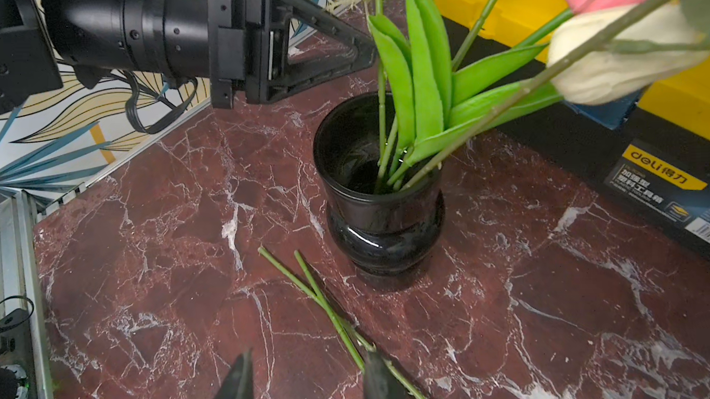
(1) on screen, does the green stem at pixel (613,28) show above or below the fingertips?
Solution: The green stem at pixel (613,28) appears above the fingertips in the photo.
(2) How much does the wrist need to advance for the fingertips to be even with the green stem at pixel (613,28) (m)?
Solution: 0.057 m along the approach axis.
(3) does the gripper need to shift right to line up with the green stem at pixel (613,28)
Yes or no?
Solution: Yes.
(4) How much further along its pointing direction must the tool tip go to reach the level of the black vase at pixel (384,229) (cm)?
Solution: Looks like 15.2 cm.
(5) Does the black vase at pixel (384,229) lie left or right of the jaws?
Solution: Right, I think.
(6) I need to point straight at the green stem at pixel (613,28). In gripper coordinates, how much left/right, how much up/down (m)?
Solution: The sideways and vertical offset from the gripper's axis to the green stem at pixel (613,28) is 0.097 m to the right and 0.076 m up.
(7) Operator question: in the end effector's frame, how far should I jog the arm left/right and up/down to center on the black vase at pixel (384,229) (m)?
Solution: It's 0.057 m to the right and 0.066 m down in the gripper's frame.
